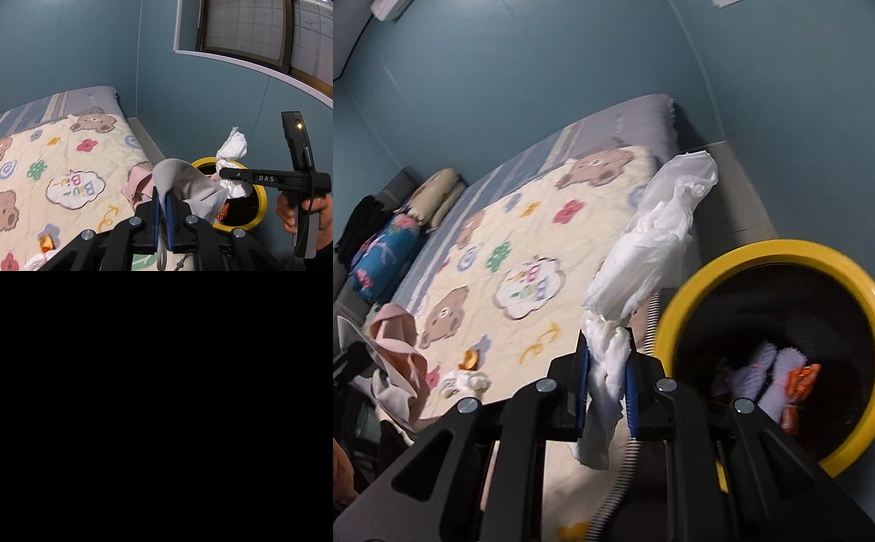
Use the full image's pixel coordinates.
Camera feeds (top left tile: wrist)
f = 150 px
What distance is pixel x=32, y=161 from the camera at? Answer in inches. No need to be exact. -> roughly 17 in
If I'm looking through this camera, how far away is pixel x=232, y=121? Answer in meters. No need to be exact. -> roughly 0.61 m
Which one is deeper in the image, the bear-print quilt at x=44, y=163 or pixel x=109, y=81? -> pixel x=109, y=81
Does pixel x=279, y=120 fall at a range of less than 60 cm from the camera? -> yes
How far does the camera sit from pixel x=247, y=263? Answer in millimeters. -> roughly 41 mm
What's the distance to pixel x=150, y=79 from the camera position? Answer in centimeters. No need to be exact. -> roughly 136 cm
